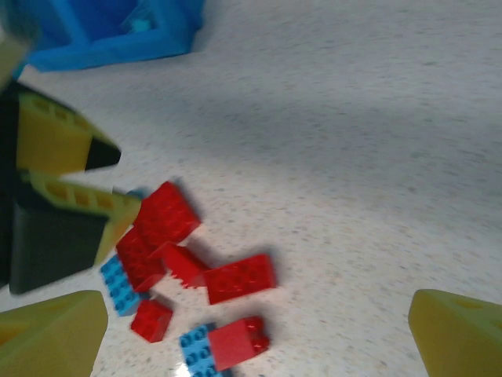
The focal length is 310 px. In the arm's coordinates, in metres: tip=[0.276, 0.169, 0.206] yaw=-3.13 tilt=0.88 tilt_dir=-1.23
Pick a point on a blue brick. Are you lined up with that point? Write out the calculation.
Blue brick: pixel (126, 298)
Going straight down, the gripper lands at: (340, 306)
Gap right in the image ~ -0.215 m
Gap up in the image ~ 0.008 m
Image right, in the arm's axes = (cos(yaw), sin(yaw)) = (cos(-3.13), sin(-3.13)) = (-1.000, -0.012)
Image up, in the arm's axes = (-sin(yaw), cos(yaw)) = (0.012, -1.000)
Move = gap right * image right + gap up * image up = -0.215 * (-1.000, -0.012) + 0.008 * (0.012, -1.000) = (0.215, -0.005) m
New position = tip + move = (0.276, 0.169) + (0.215, -0.005) = (0.491, 0.164) m
Distance to move = sqrt(0.215**2 + (-0.005)**2) = 0.215 m
Lined up (within 0.02 m)? 0.215 >= 0.02, so no
